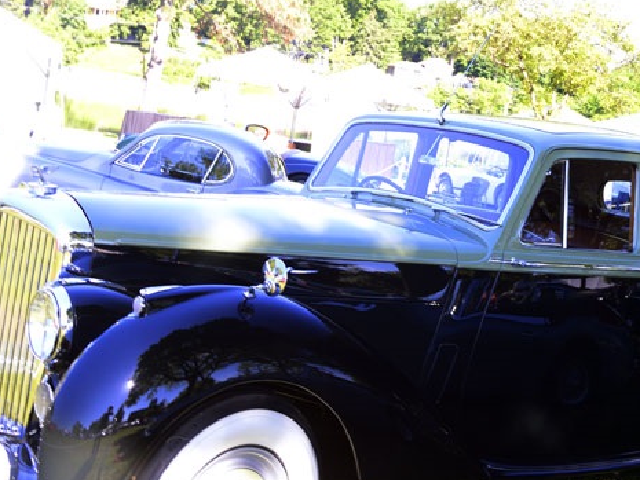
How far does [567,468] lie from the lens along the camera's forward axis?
3.91 m

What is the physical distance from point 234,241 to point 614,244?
1804mm

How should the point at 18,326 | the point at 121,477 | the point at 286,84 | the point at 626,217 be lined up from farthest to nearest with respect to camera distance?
the point at 286,84 → the point at 626,217 → the point at 18,326 → the point at 121,477

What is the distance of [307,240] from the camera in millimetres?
3446

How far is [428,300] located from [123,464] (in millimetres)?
1333

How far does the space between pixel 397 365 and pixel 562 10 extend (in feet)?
98.4

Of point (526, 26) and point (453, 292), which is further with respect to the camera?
point (526, 26)

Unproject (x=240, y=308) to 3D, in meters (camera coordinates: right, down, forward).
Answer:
(-0.25, 0.22, 2.99)

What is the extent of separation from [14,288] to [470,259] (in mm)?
1723

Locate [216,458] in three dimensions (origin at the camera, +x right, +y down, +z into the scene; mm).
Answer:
(-321, 702, 2963)

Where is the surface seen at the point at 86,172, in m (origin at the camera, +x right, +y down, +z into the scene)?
(-2.38, -0.70, 9.83)

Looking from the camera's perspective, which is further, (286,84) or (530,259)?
(286,84)

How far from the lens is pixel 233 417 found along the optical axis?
295 cm

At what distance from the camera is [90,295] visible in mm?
3154

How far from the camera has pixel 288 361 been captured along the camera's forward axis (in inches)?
117

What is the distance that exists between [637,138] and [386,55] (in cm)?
7720

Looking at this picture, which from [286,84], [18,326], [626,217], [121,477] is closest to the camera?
[121,477]

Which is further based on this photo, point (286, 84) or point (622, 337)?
point (286, 84)

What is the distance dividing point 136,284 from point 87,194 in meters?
0.47

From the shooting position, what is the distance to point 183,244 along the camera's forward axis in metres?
3.34

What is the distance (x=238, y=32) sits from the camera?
131ft

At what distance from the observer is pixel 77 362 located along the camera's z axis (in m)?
2.87

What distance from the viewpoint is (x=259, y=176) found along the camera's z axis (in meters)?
9.30
